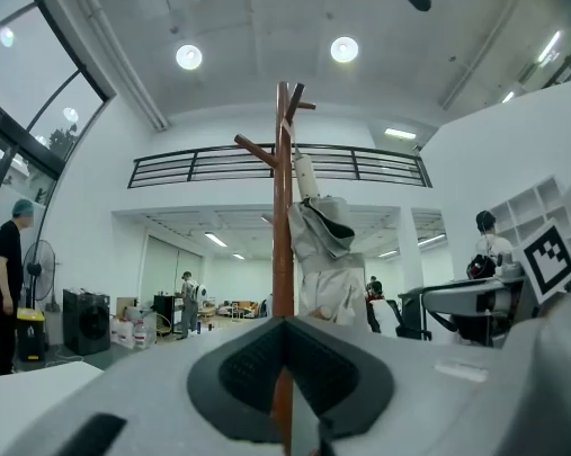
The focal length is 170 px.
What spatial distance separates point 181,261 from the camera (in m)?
4.327

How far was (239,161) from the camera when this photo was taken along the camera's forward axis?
275.3cm

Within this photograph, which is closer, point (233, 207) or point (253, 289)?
point (233, 207)

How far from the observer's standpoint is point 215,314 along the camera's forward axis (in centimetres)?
502.5

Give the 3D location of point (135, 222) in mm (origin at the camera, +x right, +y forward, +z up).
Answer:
(-3111, 2818, 148)

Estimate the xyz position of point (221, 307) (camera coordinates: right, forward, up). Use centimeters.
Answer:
(-217.2, 519.8, -272.9)

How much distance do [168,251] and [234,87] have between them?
4153 mm

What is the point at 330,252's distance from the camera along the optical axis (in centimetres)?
20.1

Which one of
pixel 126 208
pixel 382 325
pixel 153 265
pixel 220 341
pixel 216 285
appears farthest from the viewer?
pixel 216 285

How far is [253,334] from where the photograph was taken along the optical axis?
0.080 m

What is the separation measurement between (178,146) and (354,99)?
11.979 feet

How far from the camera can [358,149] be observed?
113.79 inches

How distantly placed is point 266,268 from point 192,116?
495.1cm

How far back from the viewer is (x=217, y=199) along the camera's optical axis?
2.391 m

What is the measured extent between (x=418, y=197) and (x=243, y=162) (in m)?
3.086

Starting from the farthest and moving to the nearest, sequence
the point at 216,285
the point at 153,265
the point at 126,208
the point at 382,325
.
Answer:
the point at 216,285, the point at 153,265, the point at 126,208, the point at 382,325

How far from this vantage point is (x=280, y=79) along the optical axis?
2.761 meters

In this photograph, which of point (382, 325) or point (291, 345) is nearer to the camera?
point (291, 345)

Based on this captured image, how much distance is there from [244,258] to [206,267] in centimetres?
136.7

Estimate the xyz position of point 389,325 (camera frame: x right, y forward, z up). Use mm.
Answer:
(1055, 1422, -972)

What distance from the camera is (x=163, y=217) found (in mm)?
2985

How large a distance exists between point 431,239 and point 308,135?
4.579 metres

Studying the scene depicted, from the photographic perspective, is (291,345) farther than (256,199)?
No
